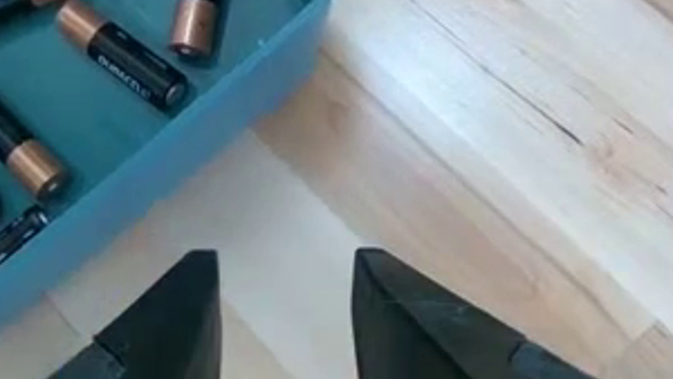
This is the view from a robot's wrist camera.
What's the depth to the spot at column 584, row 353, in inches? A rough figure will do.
about 9 in
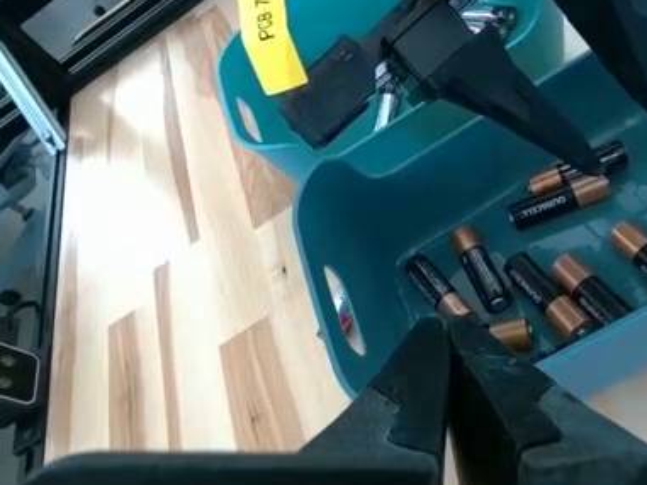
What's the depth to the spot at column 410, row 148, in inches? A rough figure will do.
about 12 in
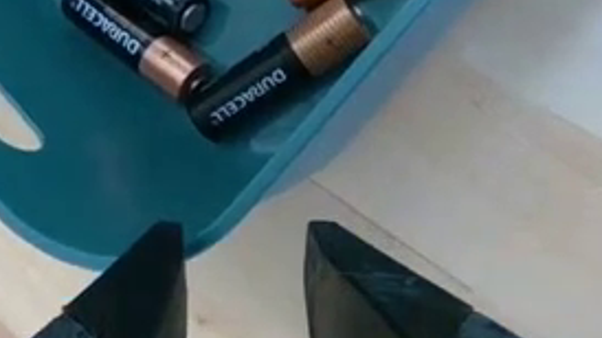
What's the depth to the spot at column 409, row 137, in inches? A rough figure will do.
about 7 in
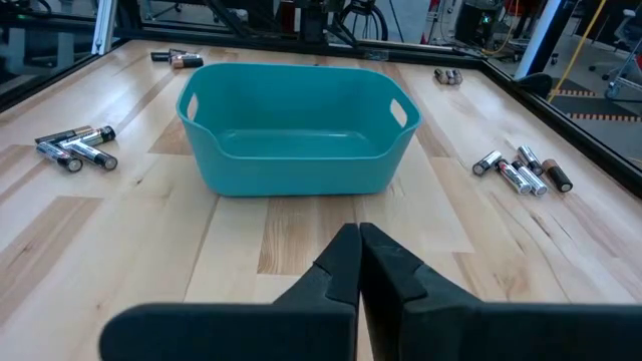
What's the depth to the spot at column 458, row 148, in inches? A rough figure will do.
about 16 in
